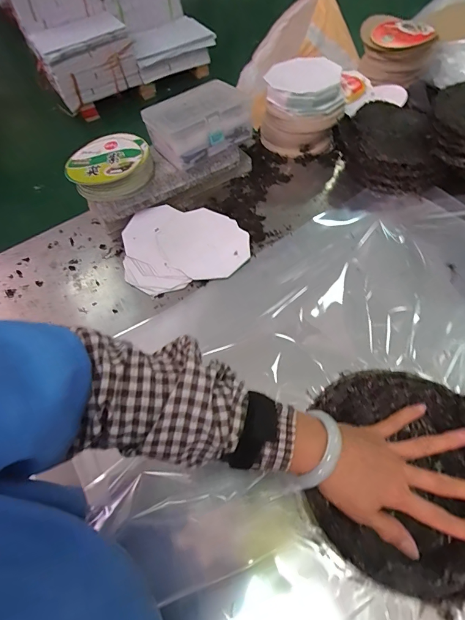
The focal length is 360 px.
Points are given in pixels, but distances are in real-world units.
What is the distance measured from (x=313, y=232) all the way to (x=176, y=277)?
26.1 cm

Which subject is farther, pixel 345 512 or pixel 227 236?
pixel 227 236

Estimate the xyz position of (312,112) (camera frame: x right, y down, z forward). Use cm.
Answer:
(16.0, -39.2, 71.7)

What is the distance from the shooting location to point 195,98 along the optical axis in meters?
0.64

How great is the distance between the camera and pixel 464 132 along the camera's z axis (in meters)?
0.57

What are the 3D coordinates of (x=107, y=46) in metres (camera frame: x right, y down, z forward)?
(-0.639, -1.349, 1.844)

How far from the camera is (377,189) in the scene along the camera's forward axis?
68.9cm

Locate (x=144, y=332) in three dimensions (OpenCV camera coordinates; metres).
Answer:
(-0.139, 0.036, 0.566)

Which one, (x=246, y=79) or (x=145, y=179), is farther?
(x=246, y=79)

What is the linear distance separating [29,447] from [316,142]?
76.2cm

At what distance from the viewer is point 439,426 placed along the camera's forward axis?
37.9 cm

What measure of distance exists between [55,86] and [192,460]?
2.38 m

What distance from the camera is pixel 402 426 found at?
38.2 cm

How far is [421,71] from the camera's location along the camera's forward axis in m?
0.84

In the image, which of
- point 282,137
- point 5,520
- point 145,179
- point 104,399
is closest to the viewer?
point 5,520

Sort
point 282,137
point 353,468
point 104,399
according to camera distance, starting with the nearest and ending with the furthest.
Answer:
1. point 104,399
2. point 353,468
3. point 282,137

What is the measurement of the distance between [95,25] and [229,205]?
205.8cm

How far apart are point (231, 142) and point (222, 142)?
2.2cm

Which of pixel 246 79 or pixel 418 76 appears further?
pixel 246 79

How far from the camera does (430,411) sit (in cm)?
39.0

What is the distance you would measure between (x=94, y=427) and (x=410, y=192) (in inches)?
25.87

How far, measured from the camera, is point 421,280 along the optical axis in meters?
0.45

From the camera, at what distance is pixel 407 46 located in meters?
0.78
